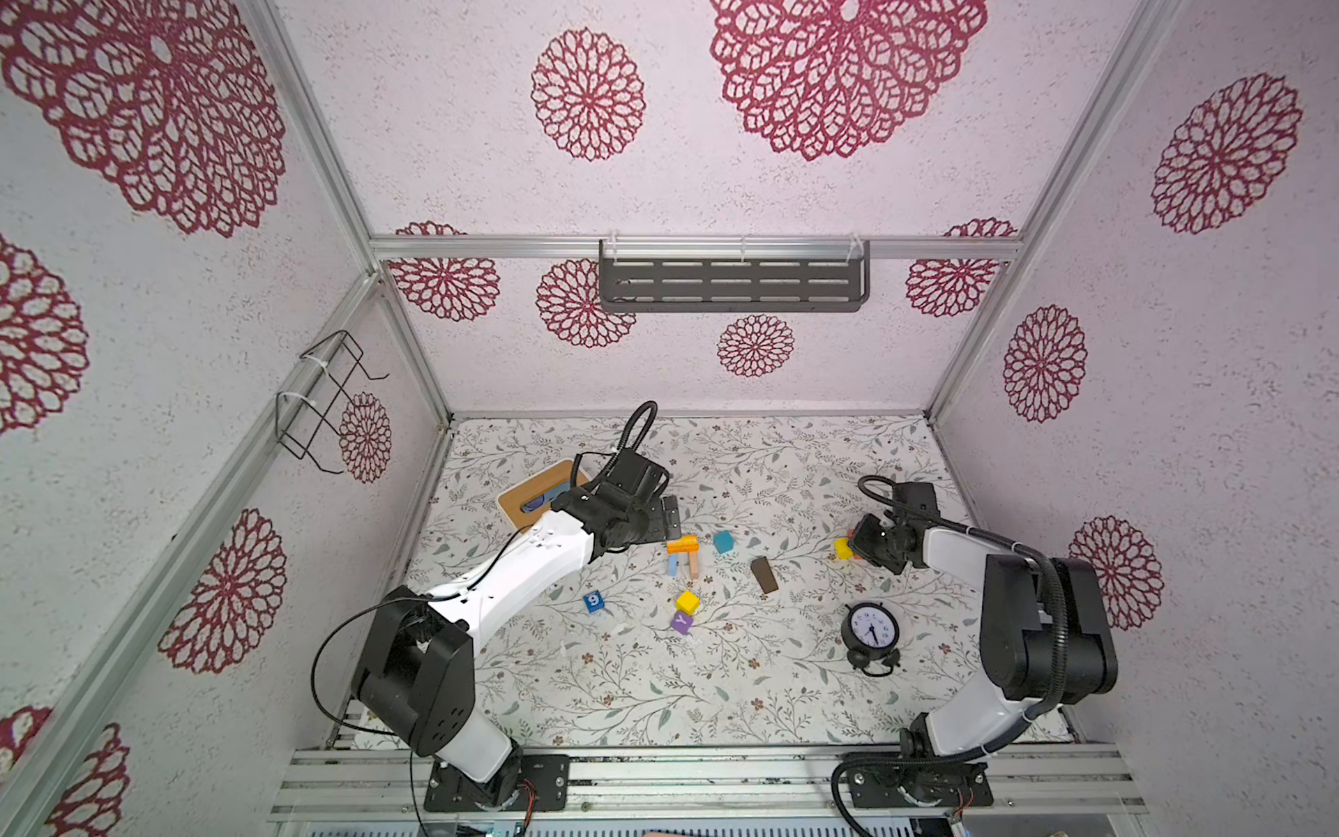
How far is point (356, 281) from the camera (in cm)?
94.0
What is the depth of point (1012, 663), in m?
0.482
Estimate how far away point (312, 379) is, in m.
0.778
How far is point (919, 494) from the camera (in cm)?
79.1
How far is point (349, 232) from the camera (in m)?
0.901
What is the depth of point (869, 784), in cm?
75.1
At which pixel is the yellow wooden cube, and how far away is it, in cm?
(688, 603), 91.4 cm
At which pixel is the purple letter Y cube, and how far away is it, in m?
(681, 621), 0.903 m
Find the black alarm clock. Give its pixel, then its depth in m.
(870, 630), 0.875 m
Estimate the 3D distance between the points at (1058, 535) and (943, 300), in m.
0.501
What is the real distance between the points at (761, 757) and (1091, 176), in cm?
105.4
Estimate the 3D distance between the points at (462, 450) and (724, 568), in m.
0.645
